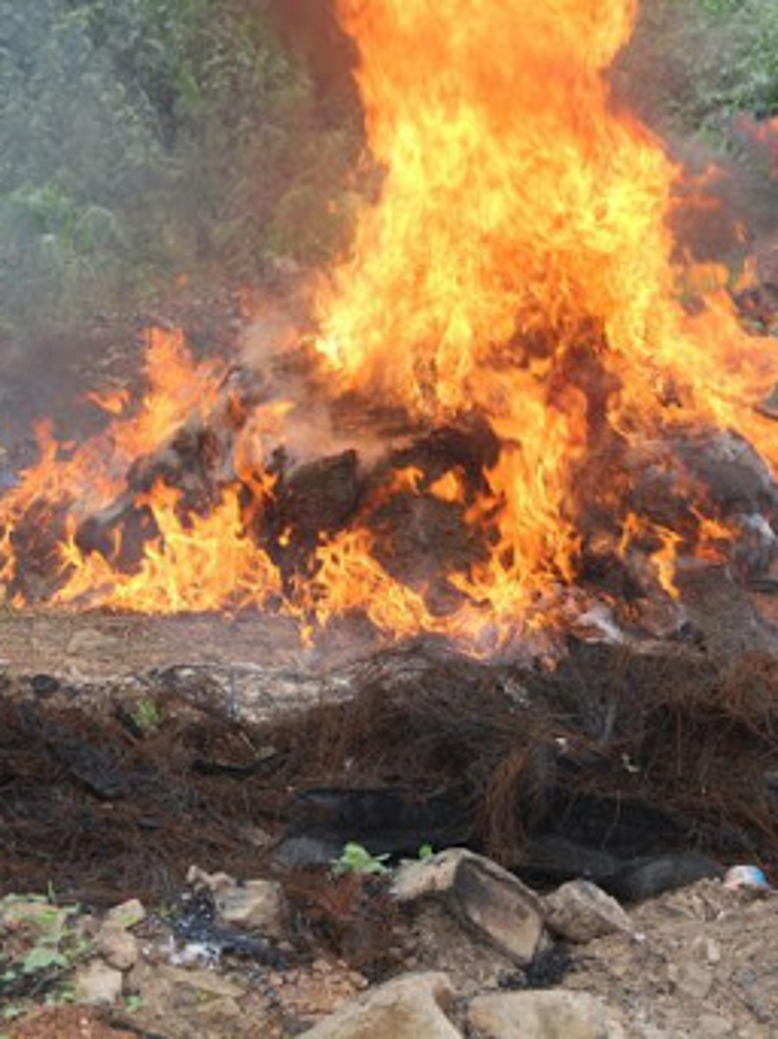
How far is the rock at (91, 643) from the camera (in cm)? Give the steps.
Endpoints: (67, 643), (117, 639)
Real span ≈ 17.9 cm
Apparent span = √((117 − 67)² + (643 − 639)²) = 50 px
Focal length ≈ 1690 px
Depth = focal length × real span ÷ apparent span = 1690 × 17.9 ÷ 50 = 605.0 cm
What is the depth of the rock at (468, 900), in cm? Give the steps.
Endpoints: (395, 869), (548, 947)
Real span ≈ 37.8 cm
Apparent span = √((548 − 395)² + (947 − 869)²) = 172 px
Depth = focal length × real span ÷ apparent span = 1690 × 37.8 ÷ 172 = 371.4 cm
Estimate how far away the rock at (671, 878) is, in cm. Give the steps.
Endpoints: (606, 891), (714, 859)
Real span ≈ 27.5 cm
Apparent span = √((714 − 606)² + (891 − 859)²) = 113 px
Depth = focal length × real span ÷ apparent span = 1690 × 27.5 ÷ 113 = 411.3 cm
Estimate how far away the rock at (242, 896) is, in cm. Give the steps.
Endpoints: (186, 883), (286, 902)
Real span ≈ 21.8 cm
Apparent span = √((286 − 186)² + (902 − 883)²) = 102 px
Depth = focal length × real span ÷ apparent span = 1690 × 21.8 ÷ 102 = 361.2 cm
